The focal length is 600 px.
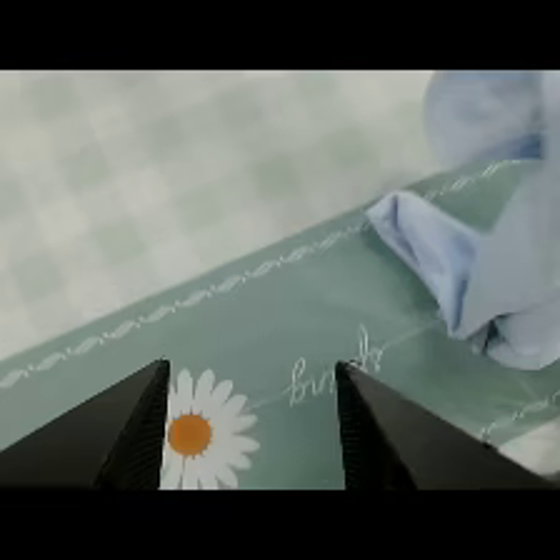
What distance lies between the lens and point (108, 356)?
1.713 feet

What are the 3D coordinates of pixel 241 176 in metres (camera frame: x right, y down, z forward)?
(-0.018, -0.105, 0.554)

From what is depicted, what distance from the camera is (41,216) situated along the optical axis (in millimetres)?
531

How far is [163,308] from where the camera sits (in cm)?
53.2

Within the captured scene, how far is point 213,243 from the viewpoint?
0.544 m

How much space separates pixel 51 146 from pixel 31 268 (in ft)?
0.368

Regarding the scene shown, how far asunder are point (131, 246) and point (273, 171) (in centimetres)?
14.8

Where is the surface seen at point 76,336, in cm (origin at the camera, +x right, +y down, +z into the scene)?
(-16.0, 4.0, 52.1)

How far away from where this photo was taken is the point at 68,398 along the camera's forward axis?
51.5cm

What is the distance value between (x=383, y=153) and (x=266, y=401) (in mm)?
258

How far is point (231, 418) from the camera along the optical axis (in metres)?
0.526

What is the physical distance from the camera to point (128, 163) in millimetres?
545

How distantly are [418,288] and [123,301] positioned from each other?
269mm

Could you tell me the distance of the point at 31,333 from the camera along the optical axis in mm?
518

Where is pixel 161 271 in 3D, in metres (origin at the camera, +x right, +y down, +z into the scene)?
(-0.089, -0.016, 0.536)

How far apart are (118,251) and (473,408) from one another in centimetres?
35.2

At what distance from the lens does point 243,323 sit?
1.764ft

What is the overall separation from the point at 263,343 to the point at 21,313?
0.212m
